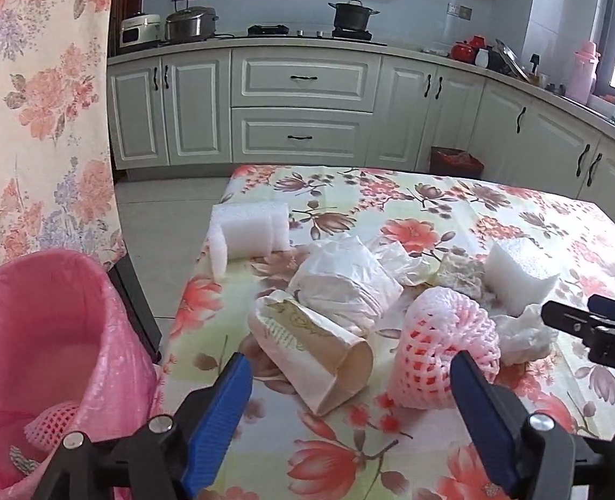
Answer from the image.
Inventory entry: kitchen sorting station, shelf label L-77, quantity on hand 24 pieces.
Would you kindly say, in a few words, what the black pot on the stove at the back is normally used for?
Cooking food
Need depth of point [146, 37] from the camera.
1.47 meters
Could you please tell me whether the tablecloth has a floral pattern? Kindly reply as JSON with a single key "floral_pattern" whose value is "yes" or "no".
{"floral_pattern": "yes"}
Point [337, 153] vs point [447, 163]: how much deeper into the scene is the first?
0.24 meters
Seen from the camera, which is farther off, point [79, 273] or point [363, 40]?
point [363, 40]
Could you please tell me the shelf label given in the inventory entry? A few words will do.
L-77
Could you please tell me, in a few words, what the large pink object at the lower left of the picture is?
A bin with a pink liner
